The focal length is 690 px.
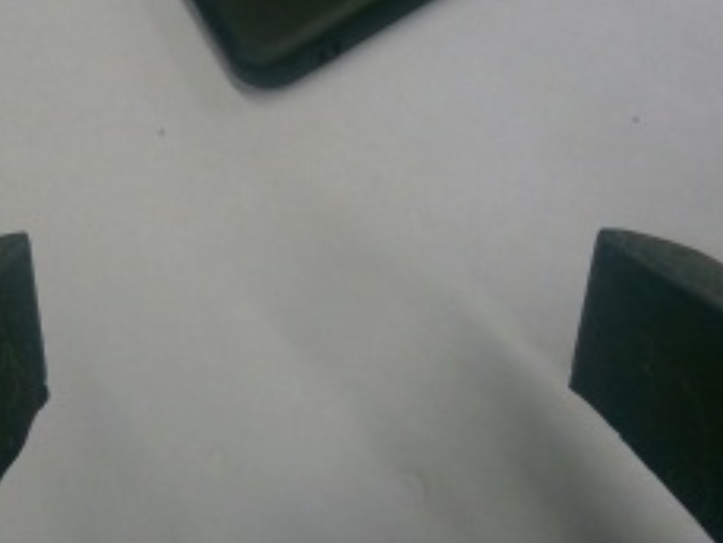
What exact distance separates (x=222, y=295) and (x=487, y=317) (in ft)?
0.191

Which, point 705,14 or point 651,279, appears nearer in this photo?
point 651,279

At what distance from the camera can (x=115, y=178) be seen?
17.4 cm

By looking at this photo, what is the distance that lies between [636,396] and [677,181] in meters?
0.069

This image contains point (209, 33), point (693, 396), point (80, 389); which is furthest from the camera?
point (209, 33)

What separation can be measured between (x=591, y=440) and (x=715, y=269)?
51 millimetres

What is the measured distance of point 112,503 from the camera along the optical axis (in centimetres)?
14.0

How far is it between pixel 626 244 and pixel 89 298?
0.396ft

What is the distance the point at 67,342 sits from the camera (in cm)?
15.8

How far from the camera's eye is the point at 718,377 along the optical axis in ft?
0.261

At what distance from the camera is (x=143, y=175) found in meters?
0.172

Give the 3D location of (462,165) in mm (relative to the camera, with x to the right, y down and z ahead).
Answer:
(22, -23, 157)

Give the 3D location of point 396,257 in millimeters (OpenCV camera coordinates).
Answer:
(7, -3, 151)

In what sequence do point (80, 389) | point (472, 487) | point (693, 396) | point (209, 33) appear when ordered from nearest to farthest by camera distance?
point (693, 396)
point (472, 487)
point (80, 389)
point (209, 33)

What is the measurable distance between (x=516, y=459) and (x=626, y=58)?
0.091 metres

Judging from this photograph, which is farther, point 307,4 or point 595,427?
point 307,4

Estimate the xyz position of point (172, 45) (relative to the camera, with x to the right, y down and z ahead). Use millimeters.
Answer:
(-53, -64, 189)

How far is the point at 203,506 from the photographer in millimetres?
137

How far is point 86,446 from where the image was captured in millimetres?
146

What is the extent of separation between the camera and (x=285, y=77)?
172 millimetres

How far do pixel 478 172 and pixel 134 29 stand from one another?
0.110 m

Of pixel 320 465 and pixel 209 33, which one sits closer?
pixel 320 465

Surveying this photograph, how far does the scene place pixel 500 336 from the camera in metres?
0.140
